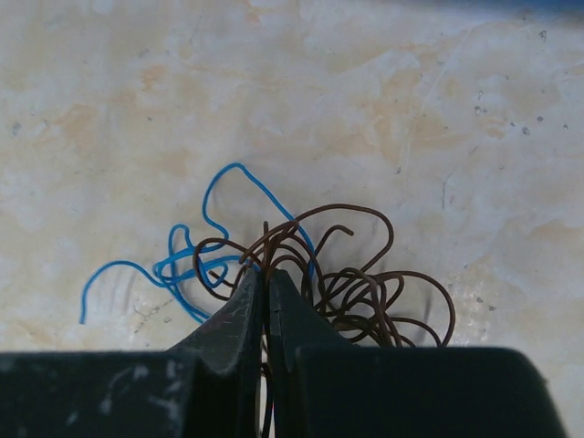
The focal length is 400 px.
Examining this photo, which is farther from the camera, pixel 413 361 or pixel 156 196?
pixel 156 196

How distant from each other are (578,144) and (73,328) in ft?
0.807

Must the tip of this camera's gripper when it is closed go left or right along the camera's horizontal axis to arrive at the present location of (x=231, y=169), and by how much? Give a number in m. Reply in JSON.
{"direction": "left", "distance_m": 0.021}

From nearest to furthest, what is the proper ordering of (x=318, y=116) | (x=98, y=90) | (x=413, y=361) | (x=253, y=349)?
(x=413, y=361) < (x=253, y=349) < (x=318, y=116) < (x=98, y=90)

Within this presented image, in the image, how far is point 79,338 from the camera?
19.4cm

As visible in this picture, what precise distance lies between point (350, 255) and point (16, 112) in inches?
7.84

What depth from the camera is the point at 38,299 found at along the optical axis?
20.0cm

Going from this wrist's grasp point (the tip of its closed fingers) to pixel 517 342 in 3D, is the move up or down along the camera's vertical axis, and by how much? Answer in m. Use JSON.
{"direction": "down", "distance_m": 0.028}

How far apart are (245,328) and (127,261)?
0.420 ft

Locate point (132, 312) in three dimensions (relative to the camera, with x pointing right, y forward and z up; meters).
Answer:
(-0.078, 0.190, -0.046)

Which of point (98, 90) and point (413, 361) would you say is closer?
point (413, 361)

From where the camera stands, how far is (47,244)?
0.665 feet

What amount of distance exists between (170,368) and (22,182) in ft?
0.744

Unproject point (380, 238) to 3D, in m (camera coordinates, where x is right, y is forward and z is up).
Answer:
(0.038, 0.174, -0.009)

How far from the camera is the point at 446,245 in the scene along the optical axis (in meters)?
0.169

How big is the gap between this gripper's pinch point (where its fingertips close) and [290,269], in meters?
0.030

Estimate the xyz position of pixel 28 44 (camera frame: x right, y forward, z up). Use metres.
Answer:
(-0.149, 0.218, 0.099)

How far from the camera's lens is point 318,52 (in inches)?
7.39

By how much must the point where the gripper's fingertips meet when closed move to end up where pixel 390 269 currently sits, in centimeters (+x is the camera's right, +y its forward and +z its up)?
(5.0, 2.3, 0.0)

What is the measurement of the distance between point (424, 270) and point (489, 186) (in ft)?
0.147

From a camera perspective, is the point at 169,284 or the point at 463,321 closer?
the point at 463,321

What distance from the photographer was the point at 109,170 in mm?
201

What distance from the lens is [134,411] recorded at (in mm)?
29

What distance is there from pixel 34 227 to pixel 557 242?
249 mm

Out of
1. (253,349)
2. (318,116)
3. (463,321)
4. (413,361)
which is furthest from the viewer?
(318,116)

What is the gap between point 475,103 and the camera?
173 mm

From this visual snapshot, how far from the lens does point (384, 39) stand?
0.599ft
